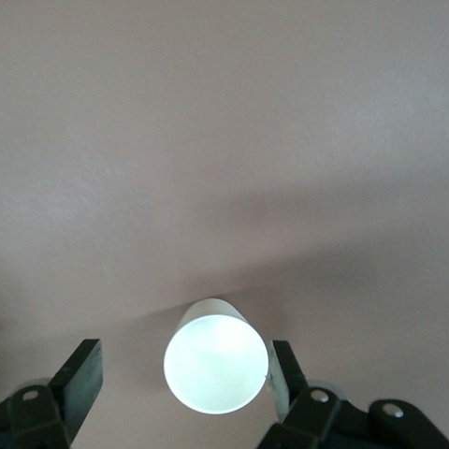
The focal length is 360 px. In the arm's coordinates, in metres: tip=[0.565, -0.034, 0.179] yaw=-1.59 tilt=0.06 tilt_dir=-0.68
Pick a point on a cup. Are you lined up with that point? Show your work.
Cup: at (224, 374)
Where the gripper would land: (190, 285)
Offset right in the picture ≈ 0.026 m
Offset up in the picture ≈ -0.052 m
Picture right, in the arm's axes = (cos(yaw), sin(yaw)) = (cos(-1.59), sin(-1.59)) = (-0.019, -1.000)
Picture up, in the arm's axes = (-sin(yaw), cos(yaw)) = (1.000, -0.019)
Move = offset right × picture right + offset up × picture up = 0.026 × (-0.019, -1.000) + (-0.052) × (1.000, -0.019) = (-0.052, -0.025) m
Goal = tip + move = (0.565, -0.034) + (-0.052, -0.025) = (0.513, -0.059) m
Distance to move = √((-0.052)² + (-0.025)²) = 0.058 m
Lined up (within 0.02 m)? 0.058 ≥ 0.02, so no
